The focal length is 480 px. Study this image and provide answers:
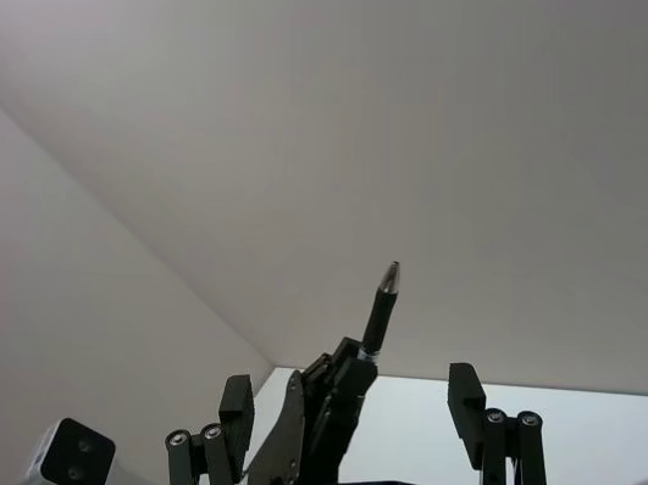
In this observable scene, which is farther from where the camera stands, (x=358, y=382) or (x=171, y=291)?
(x=171, y=291)

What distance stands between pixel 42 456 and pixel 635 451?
1.478ft

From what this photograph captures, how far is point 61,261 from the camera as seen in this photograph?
0.737 m

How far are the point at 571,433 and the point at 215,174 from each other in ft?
1.510

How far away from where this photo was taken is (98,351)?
0.754m

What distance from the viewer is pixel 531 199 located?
342mm

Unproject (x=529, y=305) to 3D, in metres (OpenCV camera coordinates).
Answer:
(0.187, 0.057, 0.431)

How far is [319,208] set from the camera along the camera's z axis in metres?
0.498

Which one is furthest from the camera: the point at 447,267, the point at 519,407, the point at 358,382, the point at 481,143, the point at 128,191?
the point at 128,191

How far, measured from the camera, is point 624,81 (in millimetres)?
250

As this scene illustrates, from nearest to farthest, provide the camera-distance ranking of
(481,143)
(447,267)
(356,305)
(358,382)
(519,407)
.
1. (358,382)
2. (481,143)
3. (447,267)
4. (519,407)
5. (356,305)

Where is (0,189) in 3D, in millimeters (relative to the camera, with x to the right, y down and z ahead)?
(-466, -77, 701)

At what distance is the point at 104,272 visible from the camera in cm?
77.1

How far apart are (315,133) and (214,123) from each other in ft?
0.410

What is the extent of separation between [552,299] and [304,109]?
0.267 meters

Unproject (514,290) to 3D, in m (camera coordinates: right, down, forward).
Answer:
(0.172, 0.044, 0.427)

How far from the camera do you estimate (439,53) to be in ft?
0.979

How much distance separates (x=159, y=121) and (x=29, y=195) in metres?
0.323

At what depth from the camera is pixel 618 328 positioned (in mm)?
388

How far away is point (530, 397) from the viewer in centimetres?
51.8

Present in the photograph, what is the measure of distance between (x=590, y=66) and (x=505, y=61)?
0.046 metres

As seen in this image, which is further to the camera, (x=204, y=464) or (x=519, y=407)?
(x=519, y=407)
